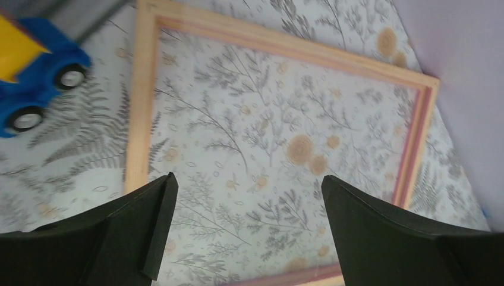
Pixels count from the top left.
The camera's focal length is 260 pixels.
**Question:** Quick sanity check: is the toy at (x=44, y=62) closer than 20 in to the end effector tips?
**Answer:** yes

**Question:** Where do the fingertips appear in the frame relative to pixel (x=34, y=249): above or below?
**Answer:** above

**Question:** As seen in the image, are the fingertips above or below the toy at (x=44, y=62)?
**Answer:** below

